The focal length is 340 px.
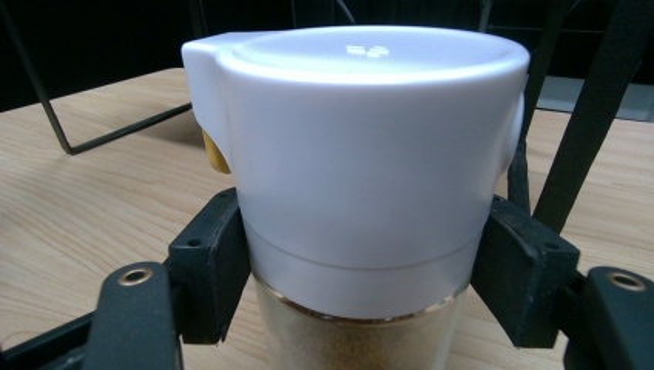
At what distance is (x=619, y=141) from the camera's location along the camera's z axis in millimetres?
160

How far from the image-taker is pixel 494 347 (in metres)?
0.074

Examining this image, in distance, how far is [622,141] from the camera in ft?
0.526

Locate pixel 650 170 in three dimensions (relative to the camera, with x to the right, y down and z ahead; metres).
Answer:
(0.133, -0.006, 0.137)

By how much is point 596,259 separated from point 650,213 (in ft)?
0.149

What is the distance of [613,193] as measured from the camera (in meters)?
0.123

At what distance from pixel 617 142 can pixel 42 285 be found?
23.2 cm

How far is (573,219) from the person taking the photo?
0.111 m

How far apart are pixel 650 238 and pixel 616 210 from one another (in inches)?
0.54

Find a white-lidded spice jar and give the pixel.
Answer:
(358,178)

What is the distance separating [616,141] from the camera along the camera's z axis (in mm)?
160

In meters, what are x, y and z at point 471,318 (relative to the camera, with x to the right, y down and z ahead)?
(0.035, 0.032, 0.081)

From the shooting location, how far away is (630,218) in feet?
0.365

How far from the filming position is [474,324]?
0.260 ft
